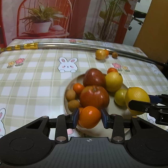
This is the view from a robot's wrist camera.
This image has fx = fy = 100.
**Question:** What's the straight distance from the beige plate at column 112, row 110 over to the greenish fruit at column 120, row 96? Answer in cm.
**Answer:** about 4.1 cm

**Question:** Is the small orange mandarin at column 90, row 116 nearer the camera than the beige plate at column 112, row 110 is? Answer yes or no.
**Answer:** yes

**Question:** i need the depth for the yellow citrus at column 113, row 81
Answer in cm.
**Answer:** about 24.1 cm

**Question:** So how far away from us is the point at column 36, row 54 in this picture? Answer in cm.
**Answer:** about 35.9 cm

